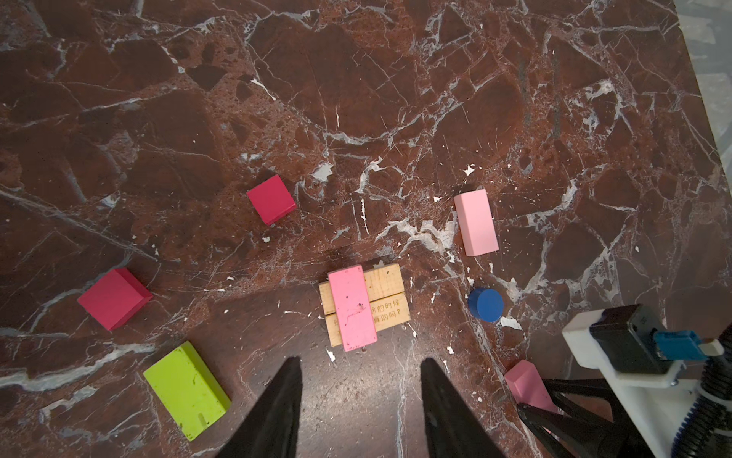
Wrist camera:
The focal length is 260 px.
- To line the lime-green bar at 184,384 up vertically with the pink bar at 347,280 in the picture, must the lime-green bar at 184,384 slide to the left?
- no
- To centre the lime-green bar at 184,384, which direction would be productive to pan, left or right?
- left
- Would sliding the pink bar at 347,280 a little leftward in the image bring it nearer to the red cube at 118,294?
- yes
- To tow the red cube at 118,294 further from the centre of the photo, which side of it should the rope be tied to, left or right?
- left
